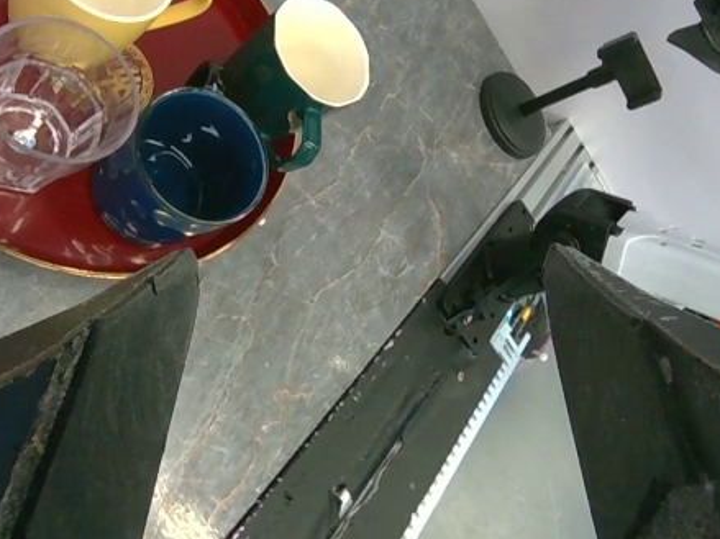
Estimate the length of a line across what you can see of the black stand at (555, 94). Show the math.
True size ≈ 19.1 cm
Endpoints: (487, 125), (645, 55)
Size in pixels = sqrt((645 - 487)^2 + (125 - 55)^2) = 173 px
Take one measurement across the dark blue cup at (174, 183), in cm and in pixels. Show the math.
True size ≈ 11.0 cm
Endpoints: (123, 235), (245, 113)
Size in pixels = sqrt((245 - 123)^2 + (235 - 113)^2) = 173 px
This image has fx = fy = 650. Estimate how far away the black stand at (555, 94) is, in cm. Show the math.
Depth = focal length * true size / size in pixels = 650 * 19.1 / 173 = 71.8 cm
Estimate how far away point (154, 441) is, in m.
0.12
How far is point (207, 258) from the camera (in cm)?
44.0
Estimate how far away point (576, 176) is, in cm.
87.0
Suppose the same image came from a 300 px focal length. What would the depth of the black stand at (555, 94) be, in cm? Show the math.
Depth = focal length * true size / size in pixels = 300 * 19.1 / 173 = 33.1 cm
